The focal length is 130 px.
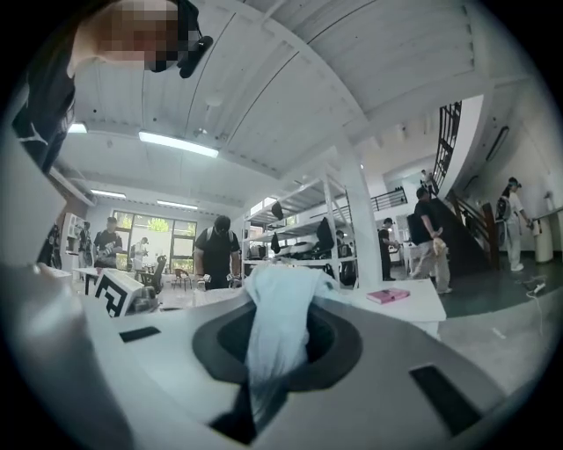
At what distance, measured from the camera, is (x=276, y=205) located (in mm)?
1758

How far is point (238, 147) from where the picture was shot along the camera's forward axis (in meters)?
2.039

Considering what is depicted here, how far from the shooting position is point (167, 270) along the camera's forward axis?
369.6cm

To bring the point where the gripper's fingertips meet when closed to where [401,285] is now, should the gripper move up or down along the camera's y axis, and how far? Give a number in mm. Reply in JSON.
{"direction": "down", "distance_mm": 443}

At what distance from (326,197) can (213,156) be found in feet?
5.609

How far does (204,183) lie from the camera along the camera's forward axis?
9.608 feet

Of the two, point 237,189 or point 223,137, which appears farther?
point 237,189

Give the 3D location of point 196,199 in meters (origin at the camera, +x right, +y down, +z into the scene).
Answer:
(-2.429, -0.737, 3.302)

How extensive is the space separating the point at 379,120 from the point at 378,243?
5.366 ft

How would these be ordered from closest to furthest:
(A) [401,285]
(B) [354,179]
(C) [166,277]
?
1. (A) [401,285]
2. (B) [354,179]
3. (C) [166,277]

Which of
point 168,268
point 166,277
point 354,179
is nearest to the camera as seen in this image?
point 354,179

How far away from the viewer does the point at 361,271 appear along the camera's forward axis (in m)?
1.292

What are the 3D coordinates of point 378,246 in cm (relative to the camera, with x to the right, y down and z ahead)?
(111.2, 23.8, 134.0)

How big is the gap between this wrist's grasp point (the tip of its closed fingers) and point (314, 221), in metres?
1.270

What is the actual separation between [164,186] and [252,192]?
2.403 metres

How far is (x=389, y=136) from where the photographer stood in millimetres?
4875

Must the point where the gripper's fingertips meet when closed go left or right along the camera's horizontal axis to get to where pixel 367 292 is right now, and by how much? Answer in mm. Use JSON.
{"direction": "right", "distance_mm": 657}

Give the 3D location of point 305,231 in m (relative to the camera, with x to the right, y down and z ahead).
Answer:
(0.315, 0.077, 1.827)

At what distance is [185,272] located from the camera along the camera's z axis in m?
3.649

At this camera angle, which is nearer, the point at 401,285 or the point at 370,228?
the point at 401,285

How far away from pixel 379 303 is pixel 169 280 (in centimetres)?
513.0

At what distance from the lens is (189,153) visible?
195.0 centimetres

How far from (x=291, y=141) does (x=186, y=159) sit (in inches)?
79.84

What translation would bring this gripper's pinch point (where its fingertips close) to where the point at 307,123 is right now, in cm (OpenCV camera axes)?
(36.7, -157.7, 155.3)

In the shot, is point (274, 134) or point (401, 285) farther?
point (274, 134)

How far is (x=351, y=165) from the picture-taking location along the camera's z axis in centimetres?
152.8

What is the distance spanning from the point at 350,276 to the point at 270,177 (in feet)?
7.724
